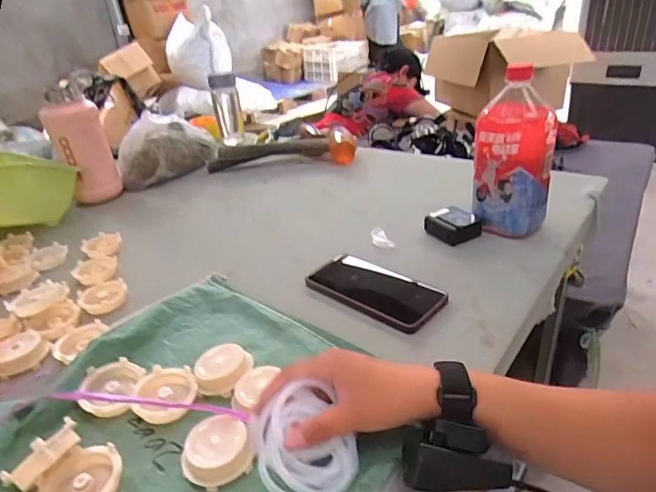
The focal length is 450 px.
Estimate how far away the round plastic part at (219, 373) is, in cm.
43.4
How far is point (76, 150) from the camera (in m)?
0.835
